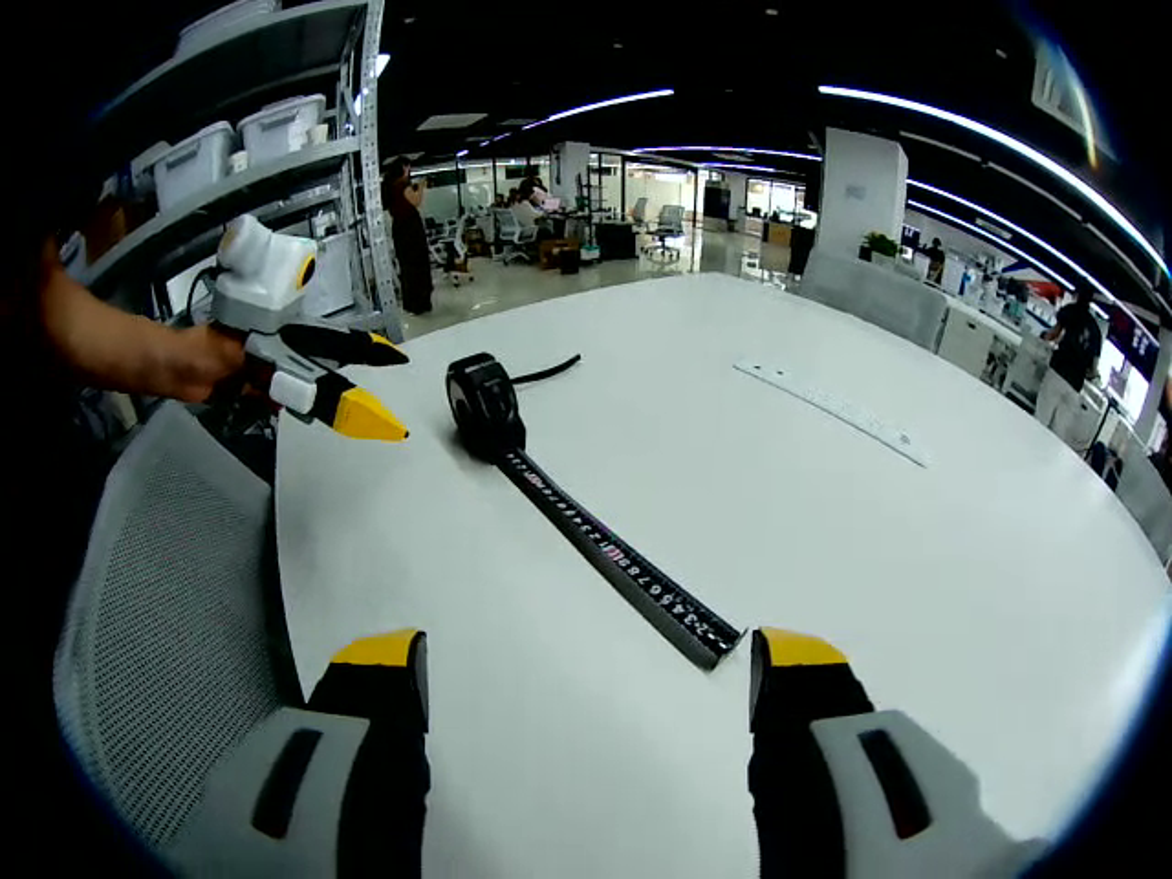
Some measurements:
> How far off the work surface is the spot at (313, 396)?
13.3 centimetres
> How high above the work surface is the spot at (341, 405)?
12.3 centimetres
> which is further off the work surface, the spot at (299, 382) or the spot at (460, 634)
the spot at (299, 382)
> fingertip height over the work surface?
9.2 centimetres
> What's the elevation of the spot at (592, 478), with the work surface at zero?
0.0 centimetres
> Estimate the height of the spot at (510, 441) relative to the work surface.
1.8 centimetres
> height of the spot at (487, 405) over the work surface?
5.6 centimetres
